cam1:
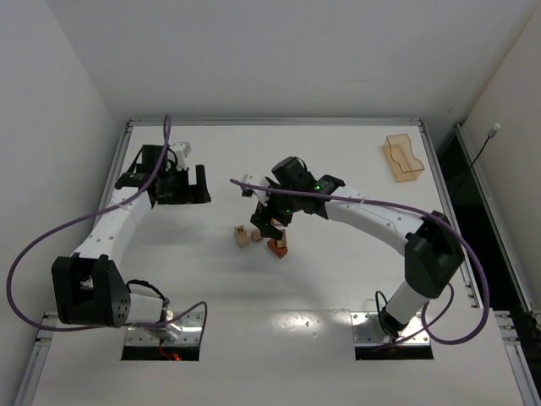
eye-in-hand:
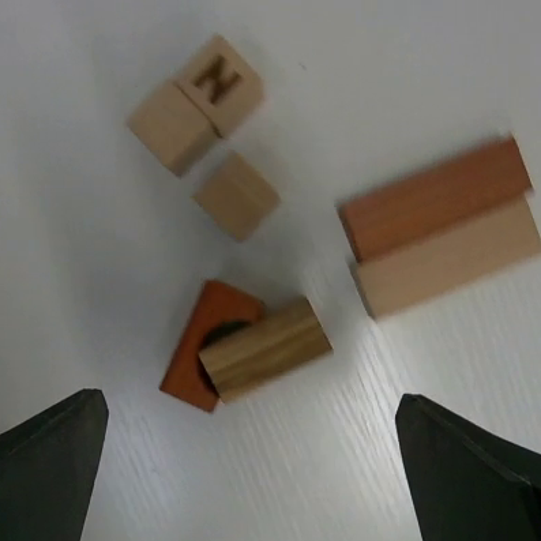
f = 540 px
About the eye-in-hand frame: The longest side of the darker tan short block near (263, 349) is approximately 5.9 centimeters.
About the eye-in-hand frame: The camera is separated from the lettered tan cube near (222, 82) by 24.4 centimeters.
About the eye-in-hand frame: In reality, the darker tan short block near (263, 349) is 2.9 centimeters wide.
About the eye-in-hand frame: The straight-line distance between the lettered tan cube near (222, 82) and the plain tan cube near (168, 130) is 3.3 centimeters.
